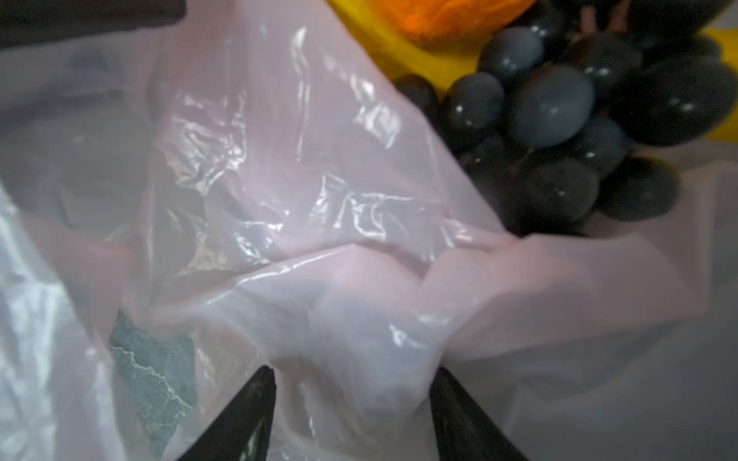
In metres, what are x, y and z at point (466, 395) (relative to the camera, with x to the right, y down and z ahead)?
(0.033, 0.044, 0.074)

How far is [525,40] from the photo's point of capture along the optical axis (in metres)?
0.086

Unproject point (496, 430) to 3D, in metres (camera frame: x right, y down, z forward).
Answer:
(0.035, 0.045, 0.063)

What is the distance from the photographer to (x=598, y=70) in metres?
0.074

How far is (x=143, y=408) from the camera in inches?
6.18

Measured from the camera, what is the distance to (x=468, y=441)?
0.063m

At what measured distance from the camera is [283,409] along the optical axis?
0.112 m

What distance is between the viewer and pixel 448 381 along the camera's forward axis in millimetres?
81

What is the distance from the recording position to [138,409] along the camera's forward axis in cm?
15.8

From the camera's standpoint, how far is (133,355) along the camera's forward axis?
16.4 cm
